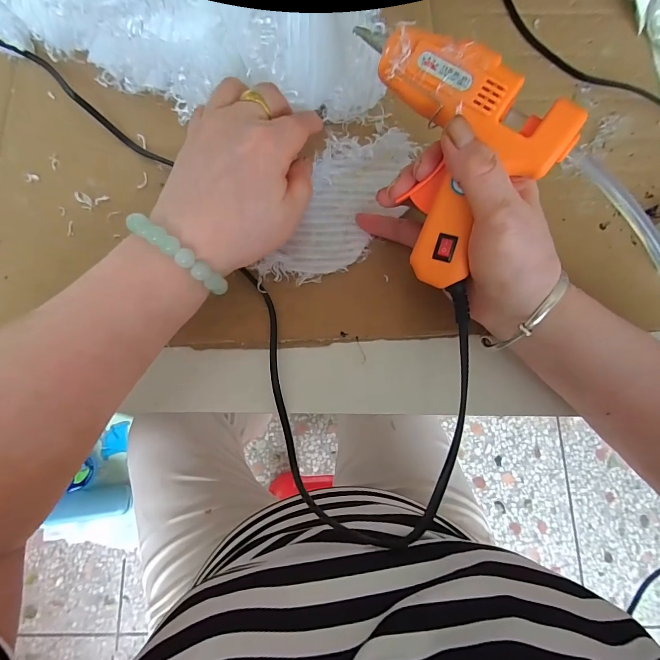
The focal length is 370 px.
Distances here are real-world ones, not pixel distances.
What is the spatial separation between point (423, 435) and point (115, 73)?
0.443m

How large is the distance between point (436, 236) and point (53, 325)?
20.6cm

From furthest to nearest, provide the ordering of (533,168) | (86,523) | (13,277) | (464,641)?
(86,523), (13,277), (533,168), (464,641)

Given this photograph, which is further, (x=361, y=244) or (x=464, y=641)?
(x=361, y=244)

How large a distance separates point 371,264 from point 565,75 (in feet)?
0.809

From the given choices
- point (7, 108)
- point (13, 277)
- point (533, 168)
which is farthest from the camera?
point (7, 108)

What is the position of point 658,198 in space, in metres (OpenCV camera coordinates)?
(0.260, -0.104, 0.292)

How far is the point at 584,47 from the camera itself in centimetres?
32.9

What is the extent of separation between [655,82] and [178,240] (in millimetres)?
419

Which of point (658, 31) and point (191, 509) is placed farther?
point (191, 509)

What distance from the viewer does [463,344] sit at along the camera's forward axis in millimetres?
225

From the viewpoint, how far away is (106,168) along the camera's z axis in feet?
0.917

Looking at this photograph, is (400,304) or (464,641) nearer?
(464,641)

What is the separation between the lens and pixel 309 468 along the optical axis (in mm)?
976

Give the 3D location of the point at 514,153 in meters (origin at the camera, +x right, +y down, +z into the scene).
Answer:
(0.098, -0.094, 0.195)

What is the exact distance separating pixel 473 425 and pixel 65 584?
3.675 feet

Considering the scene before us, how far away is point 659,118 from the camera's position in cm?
30.9

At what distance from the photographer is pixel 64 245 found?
26.8 cm

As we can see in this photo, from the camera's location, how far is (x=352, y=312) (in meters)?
0.264

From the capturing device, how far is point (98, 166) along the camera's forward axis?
0.917 feet

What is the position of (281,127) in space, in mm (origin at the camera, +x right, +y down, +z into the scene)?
(-28, -117, 212)

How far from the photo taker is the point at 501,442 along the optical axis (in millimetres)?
1007

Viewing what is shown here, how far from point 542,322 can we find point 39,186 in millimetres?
360
